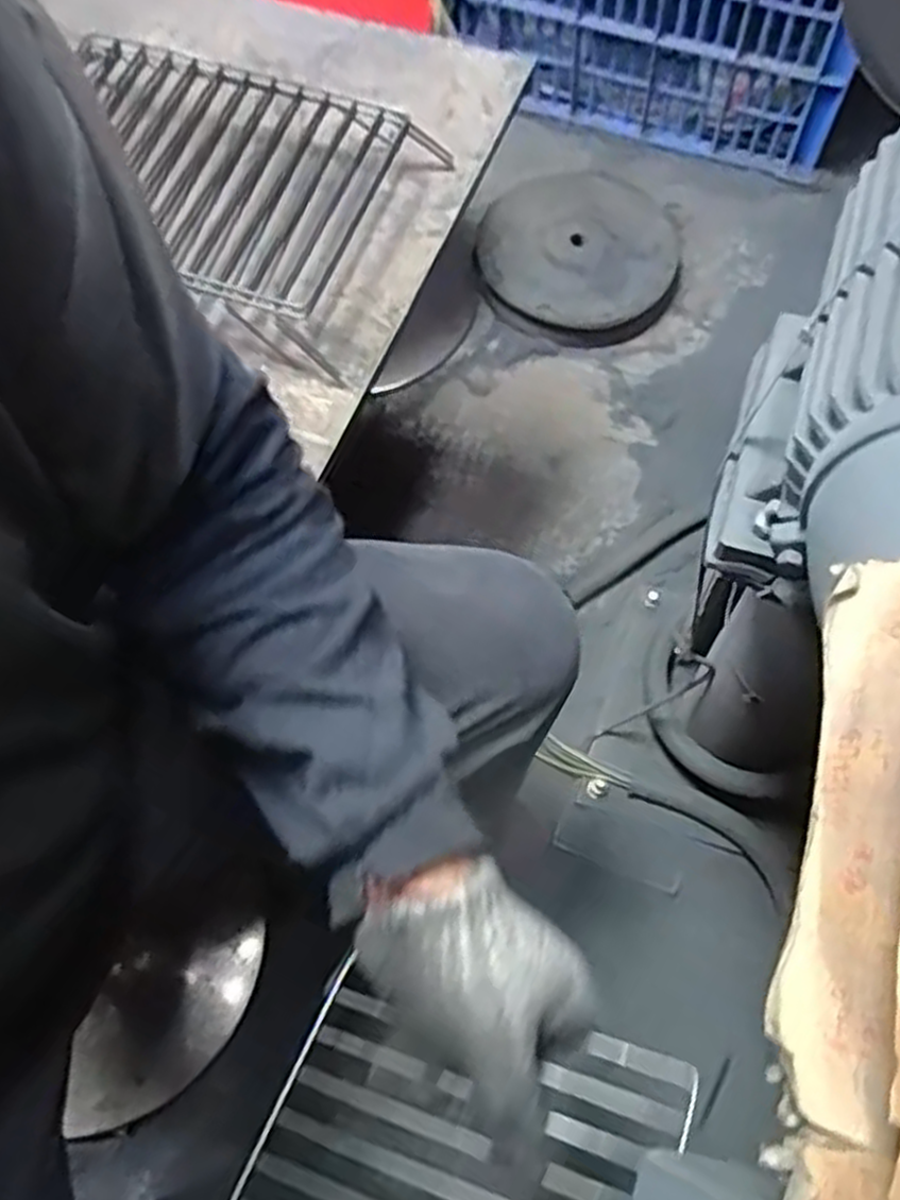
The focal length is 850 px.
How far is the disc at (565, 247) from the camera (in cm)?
124.5
